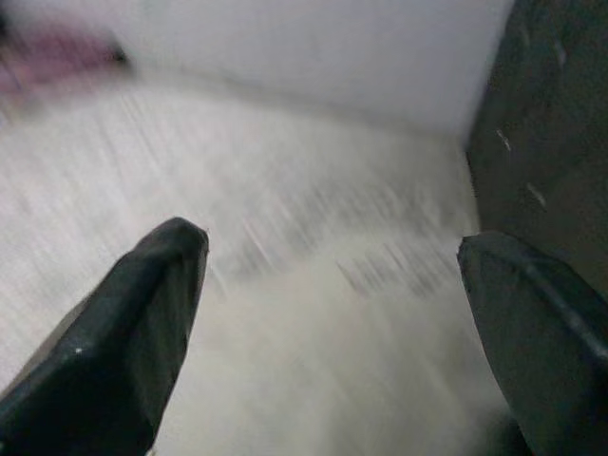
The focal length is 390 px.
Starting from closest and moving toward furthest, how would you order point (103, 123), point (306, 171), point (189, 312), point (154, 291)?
point (154, 291)
point (189, 312)
point (306, 171)
point (103, 123)

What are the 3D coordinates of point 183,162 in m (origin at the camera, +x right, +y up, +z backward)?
(-0.271, 0.139, -0.872)

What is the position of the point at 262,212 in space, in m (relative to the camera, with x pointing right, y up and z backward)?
(-0.080, 0.024, -0.746)

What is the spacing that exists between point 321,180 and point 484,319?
77.7 cm

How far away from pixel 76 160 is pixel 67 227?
0.860 ft

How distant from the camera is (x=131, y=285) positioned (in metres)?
0.065

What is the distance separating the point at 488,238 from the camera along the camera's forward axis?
9.3 cm

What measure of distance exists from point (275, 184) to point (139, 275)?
30.21 inches

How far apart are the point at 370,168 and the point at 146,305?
88.1 centimetres

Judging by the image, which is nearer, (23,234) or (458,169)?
(23,234)

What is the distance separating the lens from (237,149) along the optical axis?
3.078 ft

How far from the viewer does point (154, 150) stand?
90.5 centimetres

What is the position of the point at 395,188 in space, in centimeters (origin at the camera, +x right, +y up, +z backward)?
(20.2, 7.9, -85.5)

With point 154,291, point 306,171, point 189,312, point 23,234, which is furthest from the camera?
point 306,171

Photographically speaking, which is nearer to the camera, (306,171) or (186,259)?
(186,259)

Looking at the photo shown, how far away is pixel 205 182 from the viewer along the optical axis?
2.674 ft

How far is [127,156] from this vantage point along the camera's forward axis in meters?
0.877

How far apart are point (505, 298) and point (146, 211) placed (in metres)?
0.722

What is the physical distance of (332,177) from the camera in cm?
87.2

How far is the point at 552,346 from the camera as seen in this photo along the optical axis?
0.215ft

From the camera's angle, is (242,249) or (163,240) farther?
(242,249)

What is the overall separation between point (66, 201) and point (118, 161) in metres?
0.170

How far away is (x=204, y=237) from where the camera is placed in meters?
0.100
